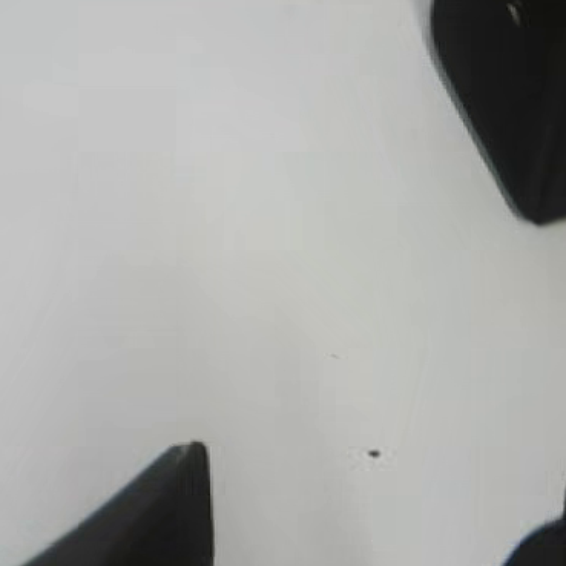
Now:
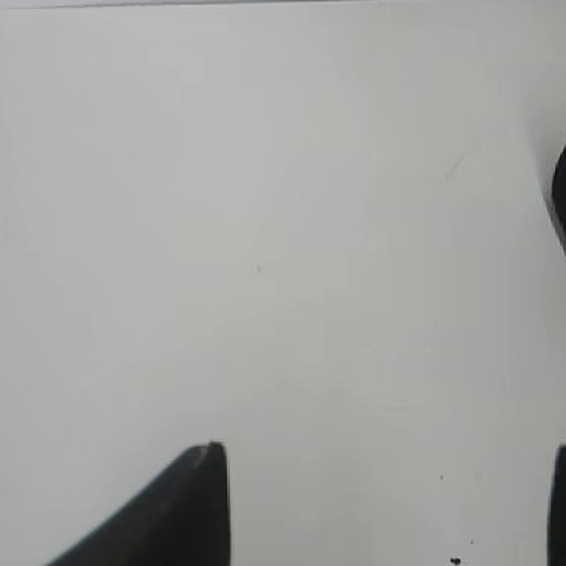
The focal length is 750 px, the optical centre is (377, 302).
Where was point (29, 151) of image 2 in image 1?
out of view
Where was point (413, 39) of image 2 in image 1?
out of view
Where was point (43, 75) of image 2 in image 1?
out of view
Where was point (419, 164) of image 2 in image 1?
[280, 9]
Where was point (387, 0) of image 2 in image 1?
out of view
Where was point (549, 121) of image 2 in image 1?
out of view
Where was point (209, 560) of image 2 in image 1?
on the gripper
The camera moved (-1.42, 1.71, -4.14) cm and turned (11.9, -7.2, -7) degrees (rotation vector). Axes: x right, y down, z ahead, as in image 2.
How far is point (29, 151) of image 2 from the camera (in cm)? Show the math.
In image 1: out of view, so can't triangulate
Depth ≈ 58.6 cm
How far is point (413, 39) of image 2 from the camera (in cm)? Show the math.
In image 1: out of view, so can't triangulate
Depth ≈ 71.6 cm
